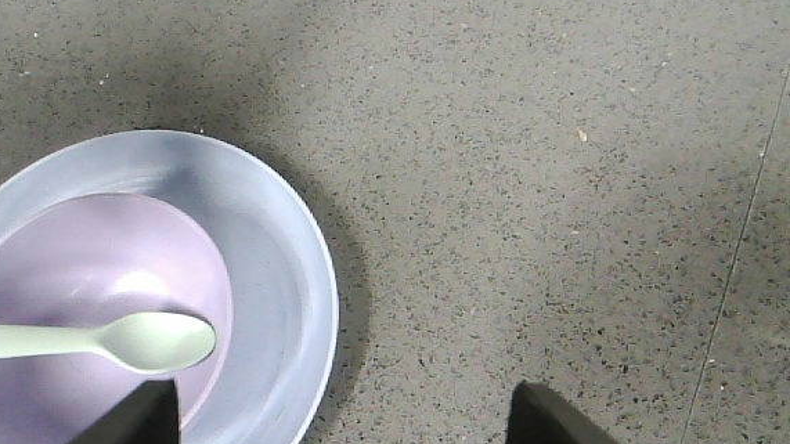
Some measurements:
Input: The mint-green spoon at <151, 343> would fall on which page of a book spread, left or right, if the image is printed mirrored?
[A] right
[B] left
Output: A
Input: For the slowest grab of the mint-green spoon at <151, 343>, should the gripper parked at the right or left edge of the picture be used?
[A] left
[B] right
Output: B
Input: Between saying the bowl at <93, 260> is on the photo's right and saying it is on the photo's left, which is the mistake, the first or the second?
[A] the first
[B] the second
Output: A
